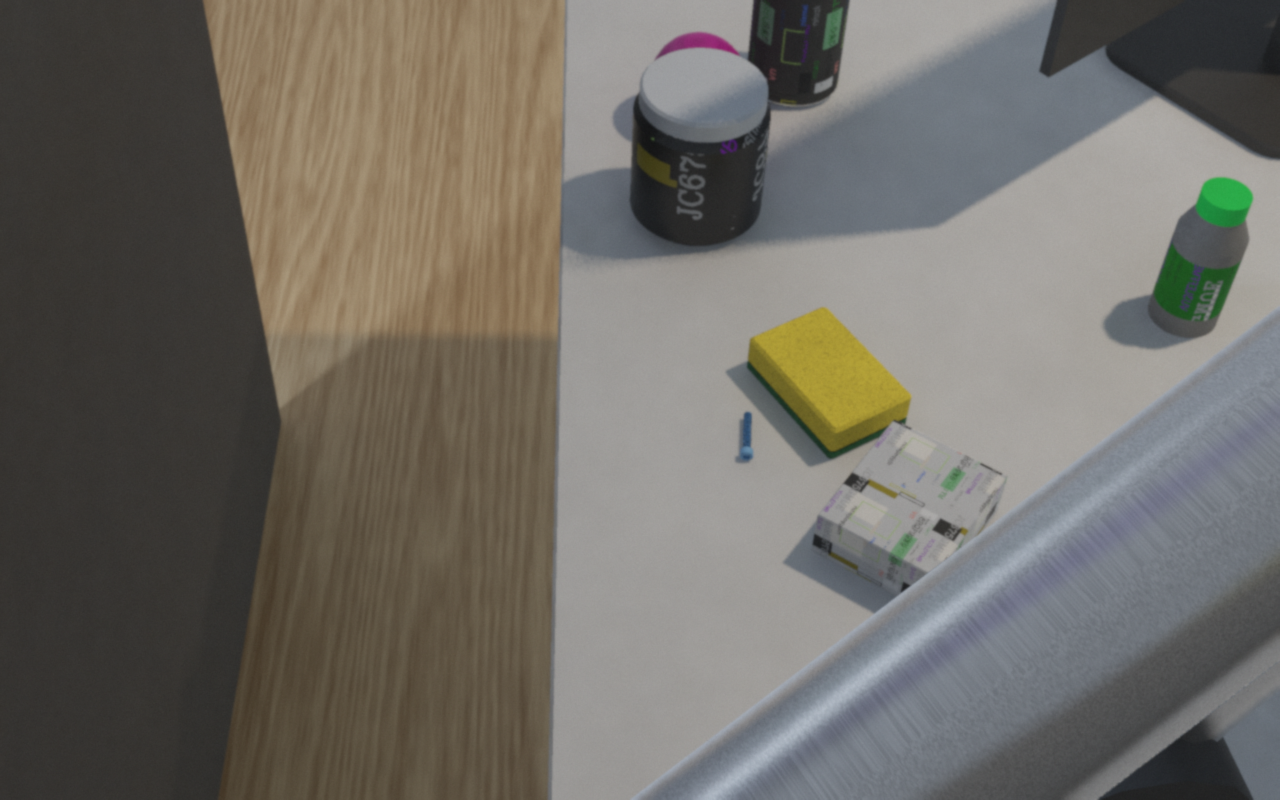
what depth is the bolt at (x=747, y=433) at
38.8 in or so.

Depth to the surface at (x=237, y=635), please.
Estimated at 66.5 in.

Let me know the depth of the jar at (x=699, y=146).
Approximately 40.8 in.

